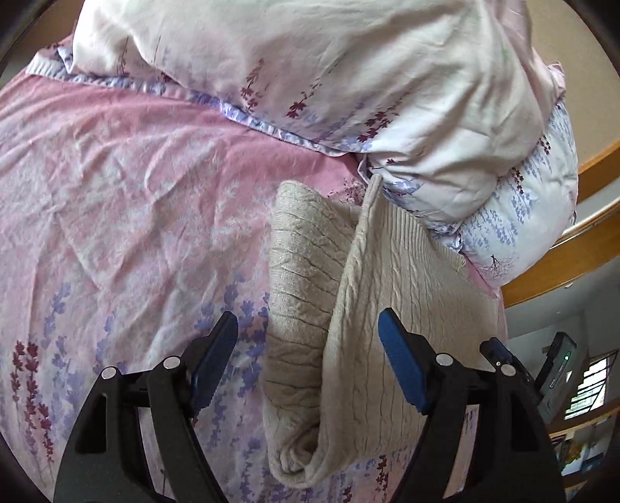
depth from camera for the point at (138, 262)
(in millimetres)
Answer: Approx. 98 mm.
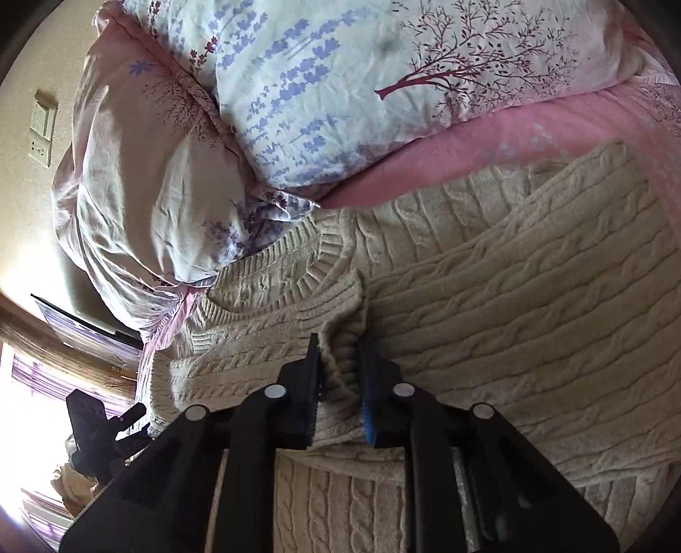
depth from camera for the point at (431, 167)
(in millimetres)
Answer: Approx. 154 mm.
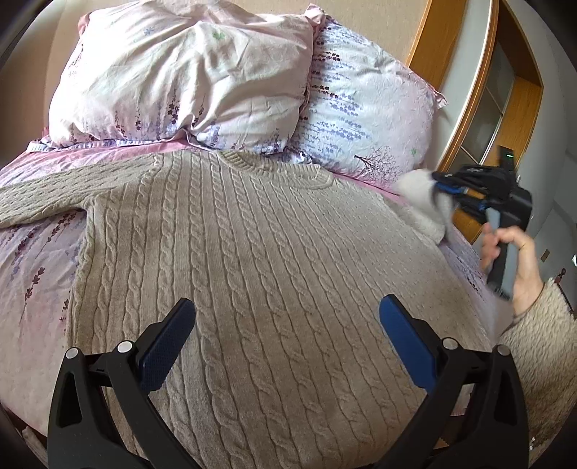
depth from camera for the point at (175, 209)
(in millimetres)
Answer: Approx. 202 mm.
